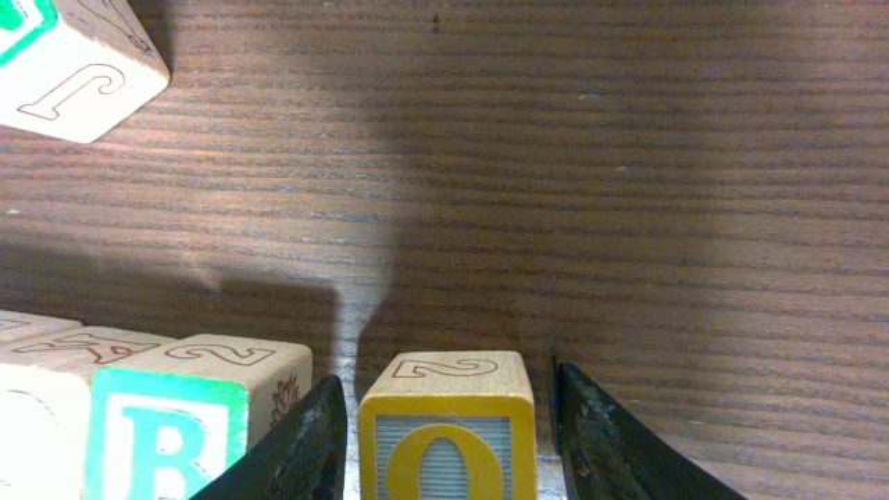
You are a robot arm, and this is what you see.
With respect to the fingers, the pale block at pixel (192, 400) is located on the left.
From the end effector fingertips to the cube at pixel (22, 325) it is 3.9 inches.
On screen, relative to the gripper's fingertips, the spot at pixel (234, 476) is lower.
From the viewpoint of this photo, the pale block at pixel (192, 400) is 3.1 inches away.
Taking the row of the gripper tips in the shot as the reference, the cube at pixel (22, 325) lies above it.
